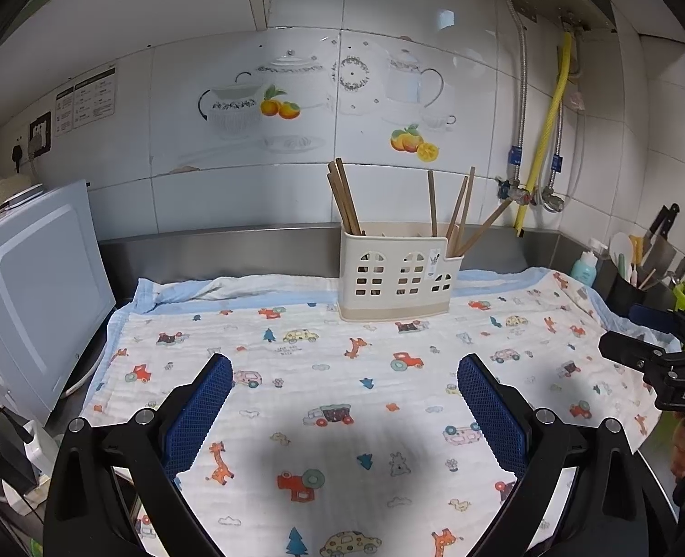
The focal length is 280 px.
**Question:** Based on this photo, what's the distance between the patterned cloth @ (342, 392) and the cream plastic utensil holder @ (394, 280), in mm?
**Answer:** Approximately 178 millimetres

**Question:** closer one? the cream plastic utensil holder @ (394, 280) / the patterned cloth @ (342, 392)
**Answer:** The patterned cloth

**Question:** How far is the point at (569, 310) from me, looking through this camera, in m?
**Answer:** Approximately 0.471 metres

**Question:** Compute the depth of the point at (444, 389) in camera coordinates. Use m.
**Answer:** Approximately 0.319 metres

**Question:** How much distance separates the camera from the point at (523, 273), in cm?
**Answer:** Approximately 61.7 centimetres

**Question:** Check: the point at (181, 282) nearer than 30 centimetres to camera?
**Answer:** No

